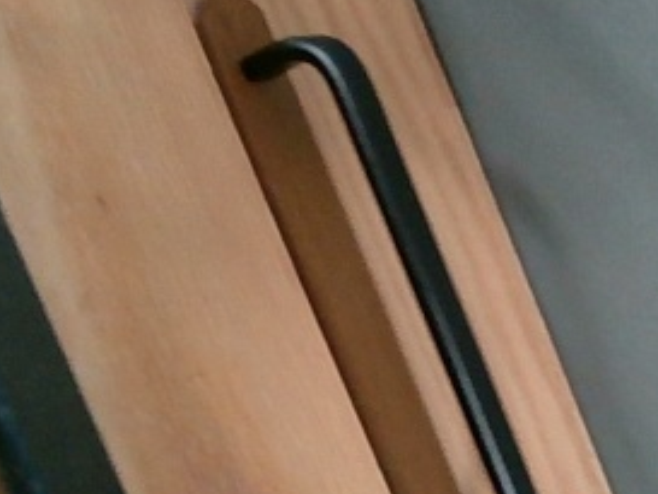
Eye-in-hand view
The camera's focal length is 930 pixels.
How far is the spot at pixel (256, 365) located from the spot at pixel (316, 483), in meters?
Around 0.031 m, point to point.
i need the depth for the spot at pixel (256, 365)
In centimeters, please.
Maybe 21.5 cm.
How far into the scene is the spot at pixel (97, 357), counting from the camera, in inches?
Around 7.1 in.
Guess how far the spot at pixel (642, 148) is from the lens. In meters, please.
That's 0.345 m.
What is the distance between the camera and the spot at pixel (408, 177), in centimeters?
Around 23.4 cm.
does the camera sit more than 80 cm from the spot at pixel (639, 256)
No
